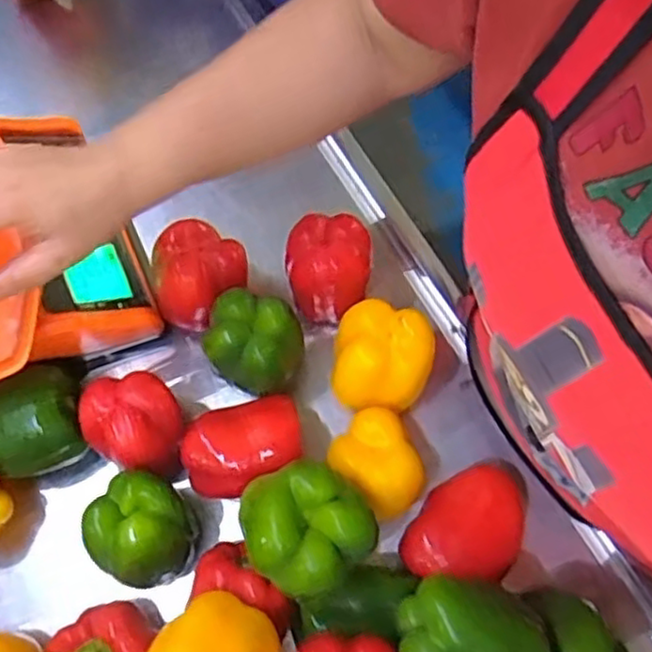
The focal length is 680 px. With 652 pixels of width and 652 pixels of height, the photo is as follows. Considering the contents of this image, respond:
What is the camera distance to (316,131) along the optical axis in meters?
0.477

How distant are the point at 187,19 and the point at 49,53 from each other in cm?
19.4

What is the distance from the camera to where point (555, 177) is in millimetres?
286

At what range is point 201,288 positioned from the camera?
55.7cm

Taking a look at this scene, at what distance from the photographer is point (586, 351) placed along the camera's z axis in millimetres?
298

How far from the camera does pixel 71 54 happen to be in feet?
2.685

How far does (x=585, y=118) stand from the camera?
0.886 ft

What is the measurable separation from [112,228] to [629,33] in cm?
31.2

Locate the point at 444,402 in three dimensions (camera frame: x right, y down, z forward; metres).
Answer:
(0.118, 0.076, 0.679)

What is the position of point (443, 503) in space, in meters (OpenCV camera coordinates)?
(0.087, 0.130, 0.506)

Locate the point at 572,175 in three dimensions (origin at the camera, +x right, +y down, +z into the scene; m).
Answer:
(0.101, -0.062, 0.278)

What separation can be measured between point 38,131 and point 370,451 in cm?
42.0

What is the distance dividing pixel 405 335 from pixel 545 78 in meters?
0.274

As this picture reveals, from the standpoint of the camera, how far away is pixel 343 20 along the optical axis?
430mm

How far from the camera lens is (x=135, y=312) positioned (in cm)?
57.0

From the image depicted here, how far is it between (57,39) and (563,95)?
2.315 ft

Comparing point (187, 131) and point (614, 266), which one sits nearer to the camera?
point (614, 266)

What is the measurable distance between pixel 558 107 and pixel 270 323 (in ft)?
1.000

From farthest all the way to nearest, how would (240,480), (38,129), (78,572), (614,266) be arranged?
(78,572) → (38,129) → (240,480) → (614,266)

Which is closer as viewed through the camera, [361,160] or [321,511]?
[321,511]

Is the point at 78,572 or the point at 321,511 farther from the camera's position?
the point at 78,572

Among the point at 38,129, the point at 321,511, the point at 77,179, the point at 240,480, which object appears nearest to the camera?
the point at 77,179

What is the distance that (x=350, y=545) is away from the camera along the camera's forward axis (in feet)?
1.492
